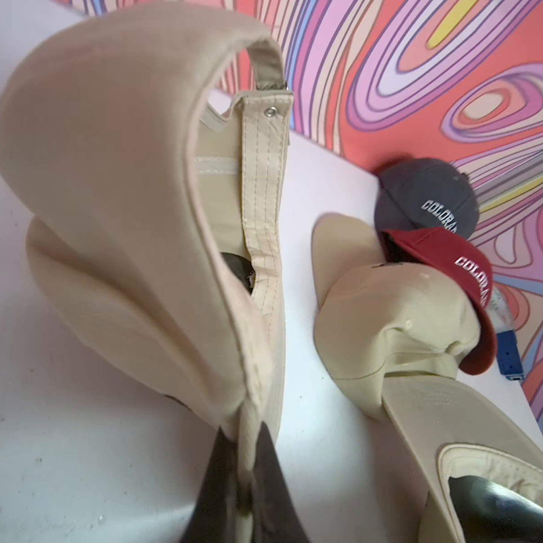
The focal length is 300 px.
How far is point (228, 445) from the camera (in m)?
0.081
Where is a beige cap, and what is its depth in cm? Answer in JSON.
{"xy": [395, 321], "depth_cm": 26.9}
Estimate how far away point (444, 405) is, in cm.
32.5
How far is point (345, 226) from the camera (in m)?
0.427
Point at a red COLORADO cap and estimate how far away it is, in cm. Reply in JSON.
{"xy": [434, 247], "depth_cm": 42.0}
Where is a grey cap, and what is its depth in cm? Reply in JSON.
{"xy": [428, 197], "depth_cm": 51.1}
